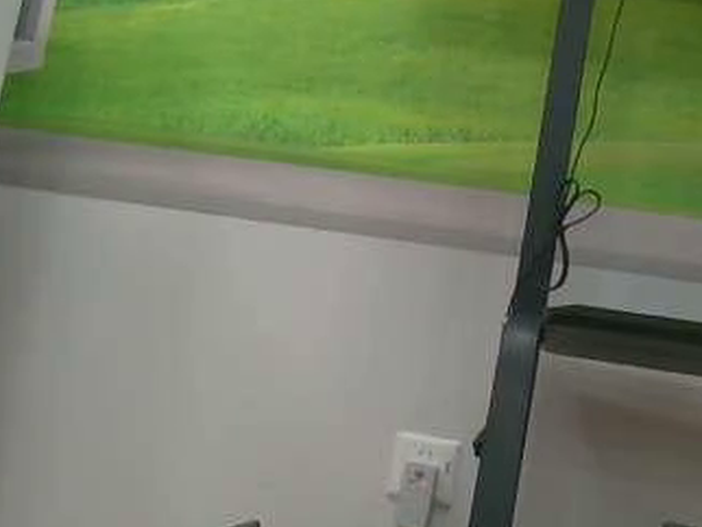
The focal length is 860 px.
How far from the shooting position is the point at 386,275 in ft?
3.737

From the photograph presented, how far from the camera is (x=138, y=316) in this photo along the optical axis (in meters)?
1.190

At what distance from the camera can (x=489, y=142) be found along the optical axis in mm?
1150

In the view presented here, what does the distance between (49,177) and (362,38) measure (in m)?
0.482

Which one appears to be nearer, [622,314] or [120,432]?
[622,314]

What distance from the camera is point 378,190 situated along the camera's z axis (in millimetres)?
1163

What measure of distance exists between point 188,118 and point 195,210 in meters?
0.131

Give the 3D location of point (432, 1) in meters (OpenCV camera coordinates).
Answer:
(0.114, -0.360, 1.203)

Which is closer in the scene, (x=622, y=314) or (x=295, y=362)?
(x=622, y=314)

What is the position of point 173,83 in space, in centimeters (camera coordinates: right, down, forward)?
(-24.6, -25.0, 124.5)

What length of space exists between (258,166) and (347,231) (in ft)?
0.514

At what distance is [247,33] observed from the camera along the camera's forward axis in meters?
1.241

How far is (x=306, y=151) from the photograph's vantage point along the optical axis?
1192 mm

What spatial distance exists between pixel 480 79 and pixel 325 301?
1.200 feet

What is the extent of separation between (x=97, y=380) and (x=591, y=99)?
767mm

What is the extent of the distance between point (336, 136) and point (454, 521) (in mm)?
539

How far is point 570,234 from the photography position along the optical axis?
43.67 inches

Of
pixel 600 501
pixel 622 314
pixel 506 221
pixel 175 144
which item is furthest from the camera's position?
pixel 175 144

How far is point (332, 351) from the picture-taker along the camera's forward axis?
1132 millimetres

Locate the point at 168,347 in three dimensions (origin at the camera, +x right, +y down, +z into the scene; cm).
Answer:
(-24.5, 11.5, 117.4)

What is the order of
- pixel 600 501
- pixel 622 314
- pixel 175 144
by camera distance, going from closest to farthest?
pixel 622 314
pixel 600 501
pixel 175 144

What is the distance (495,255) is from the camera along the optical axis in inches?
44.04

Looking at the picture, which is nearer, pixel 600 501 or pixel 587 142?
pixel 600 501
